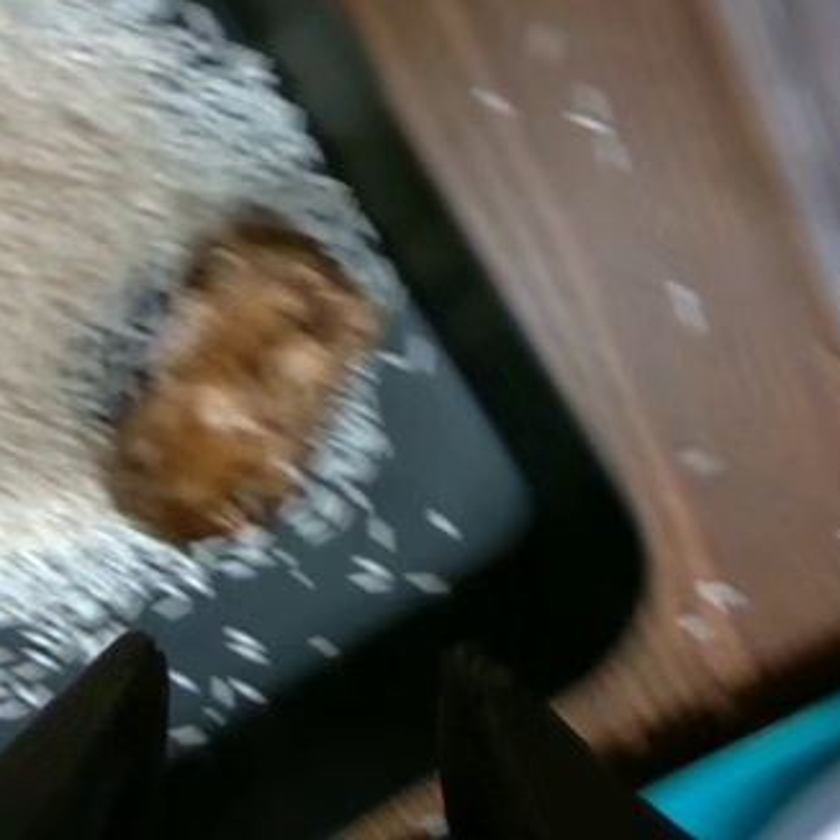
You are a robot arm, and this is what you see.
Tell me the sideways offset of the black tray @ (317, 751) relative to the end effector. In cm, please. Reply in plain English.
0.3cm to the right, approximately.
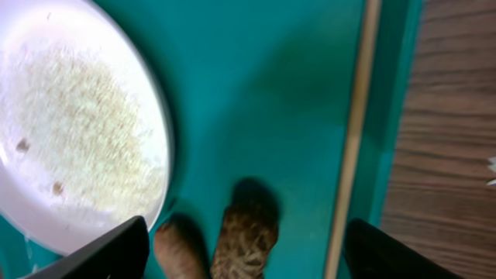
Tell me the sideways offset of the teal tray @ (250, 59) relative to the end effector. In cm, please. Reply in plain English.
0.2cm to the right, approximately.
